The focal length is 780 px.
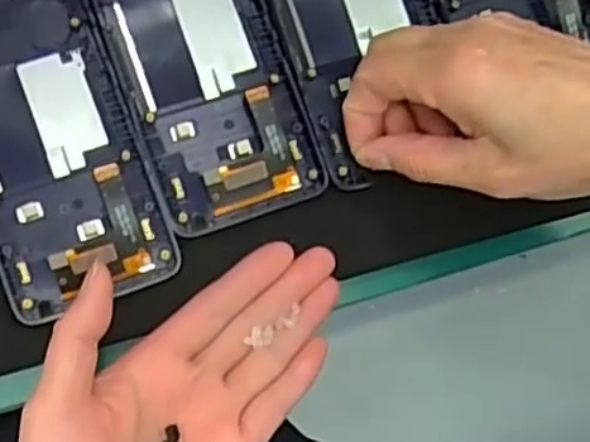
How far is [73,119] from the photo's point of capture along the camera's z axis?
359 millimetres

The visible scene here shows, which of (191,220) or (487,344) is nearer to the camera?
(191,220)

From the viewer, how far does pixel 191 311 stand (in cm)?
35.1

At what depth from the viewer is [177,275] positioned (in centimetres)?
35.9

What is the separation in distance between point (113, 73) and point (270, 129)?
7.9 cm

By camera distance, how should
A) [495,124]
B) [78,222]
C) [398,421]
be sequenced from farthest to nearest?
[398,421]
[78,222]
[495,124]

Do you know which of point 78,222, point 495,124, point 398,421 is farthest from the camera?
point 398,421

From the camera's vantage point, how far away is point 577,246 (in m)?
1.118

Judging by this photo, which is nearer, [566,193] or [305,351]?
[566,193]

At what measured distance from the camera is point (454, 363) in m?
1.083

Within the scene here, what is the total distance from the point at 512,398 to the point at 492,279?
0.169 m

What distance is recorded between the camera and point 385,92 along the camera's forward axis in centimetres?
34.8

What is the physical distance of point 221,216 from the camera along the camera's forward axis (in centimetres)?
36.8

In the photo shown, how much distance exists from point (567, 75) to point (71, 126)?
0.695 feet

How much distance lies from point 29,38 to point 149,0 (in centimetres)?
6.0

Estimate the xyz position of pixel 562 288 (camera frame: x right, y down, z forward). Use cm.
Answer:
(36.2, 9.4, 111.8)

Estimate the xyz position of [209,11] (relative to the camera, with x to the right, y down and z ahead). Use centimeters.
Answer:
(-4.2, -10.1, 38.1)

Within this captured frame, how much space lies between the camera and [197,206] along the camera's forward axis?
365 millimetres

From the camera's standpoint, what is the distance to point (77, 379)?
308 mm

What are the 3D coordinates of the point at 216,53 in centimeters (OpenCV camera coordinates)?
(-3.8, -8.1, 38.0)

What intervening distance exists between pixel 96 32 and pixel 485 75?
17.7 centimetres

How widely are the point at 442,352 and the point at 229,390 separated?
768 mm

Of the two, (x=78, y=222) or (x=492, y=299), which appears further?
(x=492, y=299)
